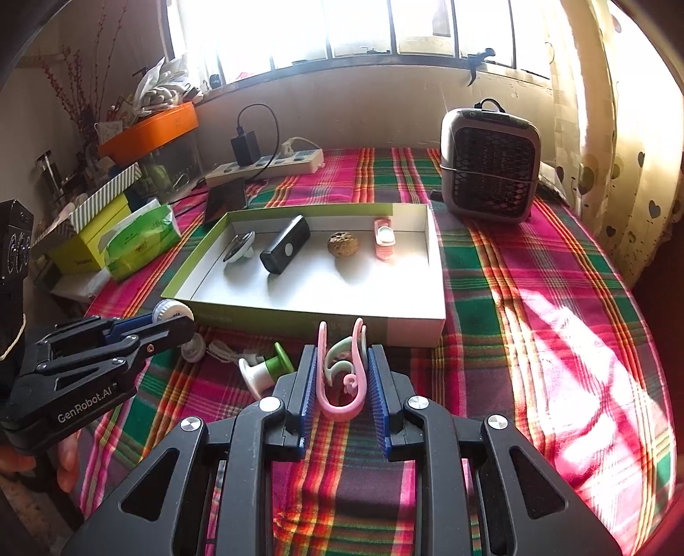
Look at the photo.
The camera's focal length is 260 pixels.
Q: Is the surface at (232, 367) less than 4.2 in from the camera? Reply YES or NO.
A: NO
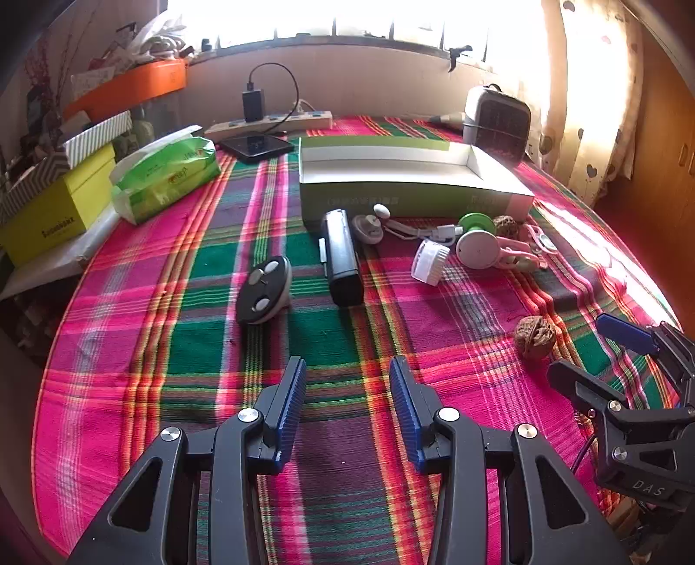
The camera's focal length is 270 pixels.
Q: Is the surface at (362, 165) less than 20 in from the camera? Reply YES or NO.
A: YES
